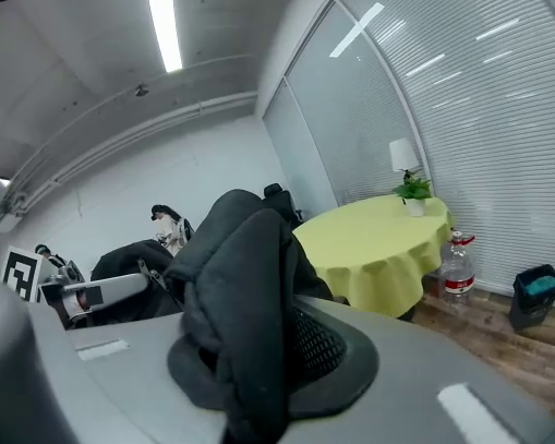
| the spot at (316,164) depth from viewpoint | 1.97 m. |
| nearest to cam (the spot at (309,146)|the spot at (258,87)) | The spot at (309,146). |
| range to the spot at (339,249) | 0.75 m. |
